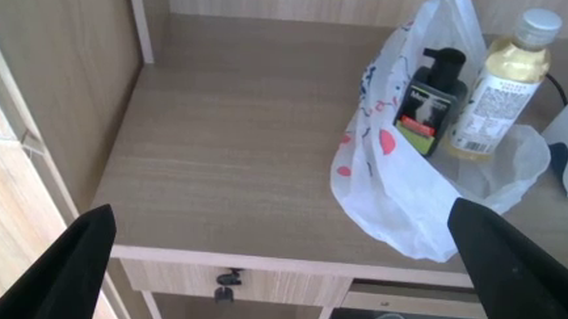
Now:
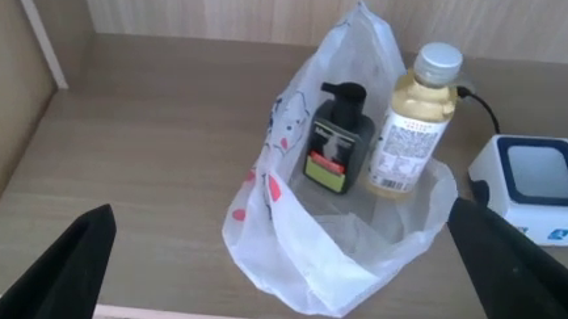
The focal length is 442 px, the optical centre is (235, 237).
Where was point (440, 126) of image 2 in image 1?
[533, 87]
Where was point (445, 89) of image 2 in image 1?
[542, 52]
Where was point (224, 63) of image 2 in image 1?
[297, 41]
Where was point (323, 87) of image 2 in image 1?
[425, 52]
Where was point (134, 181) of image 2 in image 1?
[231, 146]
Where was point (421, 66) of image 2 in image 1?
[522, 28]
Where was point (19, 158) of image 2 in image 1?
[115, 126]
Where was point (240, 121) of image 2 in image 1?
[321, 93]
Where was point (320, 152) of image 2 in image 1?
[412, 116]
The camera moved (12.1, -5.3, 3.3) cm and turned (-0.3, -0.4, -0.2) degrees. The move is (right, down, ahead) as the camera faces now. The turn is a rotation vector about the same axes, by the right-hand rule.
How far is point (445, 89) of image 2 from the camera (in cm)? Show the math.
In image 1: (542, 52)
Lens distortion: too large to triangulate
Estimated depth ≈ 40.9 cm
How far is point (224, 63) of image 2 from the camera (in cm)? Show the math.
In image 1: (297, 41)
Lens distortion: small
Without the rotation = (297, 41) rotated by (0.3, 0.4, 0.2) degrees = (301, 38)
Shift in x = 301 - 224 = 77 px
Pixels from centre = 301 - 235 = 66 px
Depth = (focal length · move right - pixels from centre · move ahead) / shift = (442 · 12.1 - 66 · 3.3) / 77 = (5348.2 - 217.8) / 77 = 5130.4 / 77 = 66.6 cm
